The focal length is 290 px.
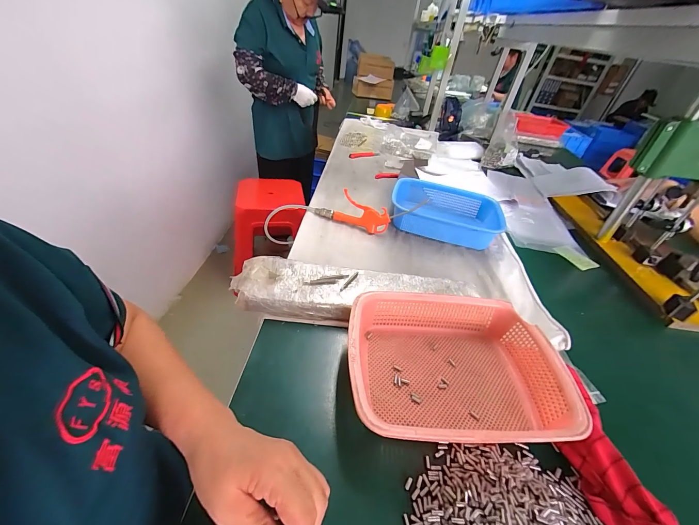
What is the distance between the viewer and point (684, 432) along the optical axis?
52.8 cm

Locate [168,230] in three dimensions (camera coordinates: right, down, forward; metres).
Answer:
(-0.927, -0.165, 1.510)

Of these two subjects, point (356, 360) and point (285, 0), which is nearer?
point (356, 360)

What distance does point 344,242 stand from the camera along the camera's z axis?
694 mm

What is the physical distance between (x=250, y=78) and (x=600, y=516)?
1.45 m

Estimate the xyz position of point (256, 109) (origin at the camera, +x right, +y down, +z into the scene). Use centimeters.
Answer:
(-40.5, -66.3, 128.1)

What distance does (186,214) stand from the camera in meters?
1.54

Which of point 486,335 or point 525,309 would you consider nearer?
point 486,335

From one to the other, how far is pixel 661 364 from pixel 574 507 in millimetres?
460

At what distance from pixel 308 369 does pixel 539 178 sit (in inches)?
46.46

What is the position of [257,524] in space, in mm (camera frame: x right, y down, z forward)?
(-70, 199, 224)

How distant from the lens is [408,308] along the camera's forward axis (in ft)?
1.63

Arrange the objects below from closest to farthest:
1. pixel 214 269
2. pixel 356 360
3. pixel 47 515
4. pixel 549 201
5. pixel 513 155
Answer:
pixel 47 515 → pixel 356 360 → pixel 549 201 → pixel 513 155 → pixel 214 269

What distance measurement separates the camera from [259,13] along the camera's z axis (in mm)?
1075

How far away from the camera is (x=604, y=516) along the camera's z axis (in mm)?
336

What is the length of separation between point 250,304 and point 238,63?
1.05 m

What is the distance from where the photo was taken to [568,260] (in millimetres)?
775

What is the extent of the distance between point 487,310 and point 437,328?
8.9cm

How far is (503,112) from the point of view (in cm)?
126.2

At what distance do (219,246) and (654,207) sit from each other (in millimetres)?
1807

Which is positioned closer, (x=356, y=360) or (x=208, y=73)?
(x=356, y=360)

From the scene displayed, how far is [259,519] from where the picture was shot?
8.92 inches

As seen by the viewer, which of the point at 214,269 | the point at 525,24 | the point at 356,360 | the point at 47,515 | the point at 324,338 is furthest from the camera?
the point at 214,269
